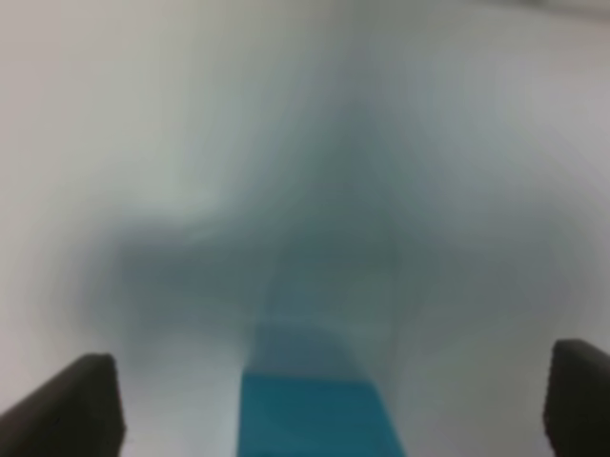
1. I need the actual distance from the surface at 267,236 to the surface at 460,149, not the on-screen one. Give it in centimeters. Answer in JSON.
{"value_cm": 5.9}
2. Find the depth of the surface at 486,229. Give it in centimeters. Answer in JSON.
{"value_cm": 16.6}
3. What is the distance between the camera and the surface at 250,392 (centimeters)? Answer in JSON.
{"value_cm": 16.4}
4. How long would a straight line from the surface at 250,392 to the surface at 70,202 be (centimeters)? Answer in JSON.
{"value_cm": 7.1}
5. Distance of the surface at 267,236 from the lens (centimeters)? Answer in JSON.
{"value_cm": 16.1}
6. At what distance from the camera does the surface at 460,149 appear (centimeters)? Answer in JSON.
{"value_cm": 16.1}
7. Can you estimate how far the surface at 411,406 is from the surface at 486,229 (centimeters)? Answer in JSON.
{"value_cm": 5.6}
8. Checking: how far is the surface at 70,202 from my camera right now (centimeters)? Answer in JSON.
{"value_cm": 15.5}
